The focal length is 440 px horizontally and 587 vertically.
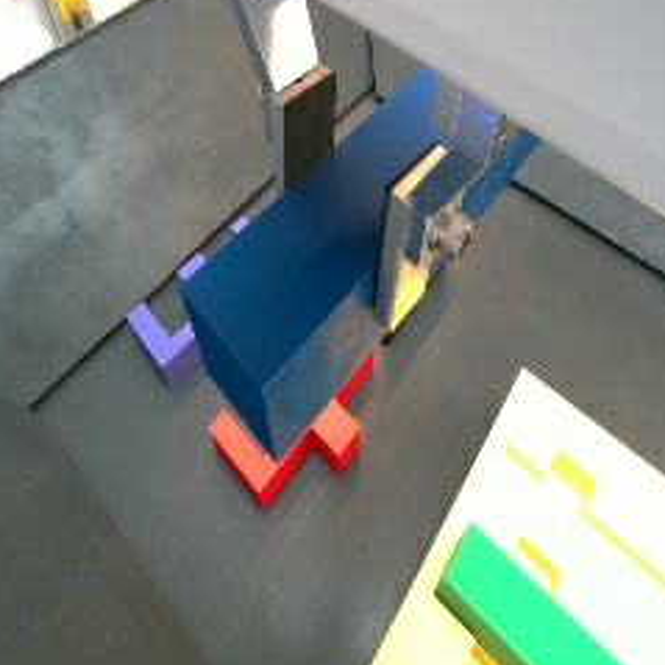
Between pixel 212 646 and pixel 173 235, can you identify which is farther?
pixel 173 235

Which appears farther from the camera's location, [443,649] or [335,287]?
[443,649]

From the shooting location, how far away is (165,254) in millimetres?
491

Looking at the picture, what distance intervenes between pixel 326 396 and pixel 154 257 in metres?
0.384

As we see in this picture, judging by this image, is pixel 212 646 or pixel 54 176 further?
pixel 54 176

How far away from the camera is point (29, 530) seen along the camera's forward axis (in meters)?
0.315

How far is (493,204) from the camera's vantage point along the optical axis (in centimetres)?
55.9

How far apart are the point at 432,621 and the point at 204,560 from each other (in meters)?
0.187

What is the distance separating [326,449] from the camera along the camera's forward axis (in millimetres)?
383

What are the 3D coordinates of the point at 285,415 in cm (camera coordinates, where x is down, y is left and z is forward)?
(2.1, 1.6, 14.4)

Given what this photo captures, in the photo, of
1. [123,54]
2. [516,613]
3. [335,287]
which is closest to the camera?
[335,287]

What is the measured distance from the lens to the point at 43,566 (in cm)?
30.1

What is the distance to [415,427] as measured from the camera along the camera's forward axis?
41.8 cm

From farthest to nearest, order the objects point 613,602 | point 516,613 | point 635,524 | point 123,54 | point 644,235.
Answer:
point 644,235 → point 123,54 → point 635,524 → point 613,602 → point 516,613

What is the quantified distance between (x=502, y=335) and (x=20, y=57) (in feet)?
1.911

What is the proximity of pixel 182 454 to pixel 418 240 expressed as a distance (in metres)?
0.338

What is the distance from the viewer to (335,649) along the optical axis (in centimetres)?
33.2

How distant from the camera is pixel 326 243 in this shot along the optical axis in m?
0.151

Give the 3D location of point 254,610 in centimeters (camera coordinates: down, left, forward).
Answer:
(16.7, 6.2, 34.3)

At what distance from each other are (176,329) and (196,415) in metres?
0.085

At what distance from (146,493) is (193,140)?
303mm

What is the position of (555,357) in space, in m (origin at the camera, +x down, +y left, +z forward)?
(0.020, -0.230, 0.455)

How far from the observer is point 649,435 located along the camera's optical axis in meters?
0.417
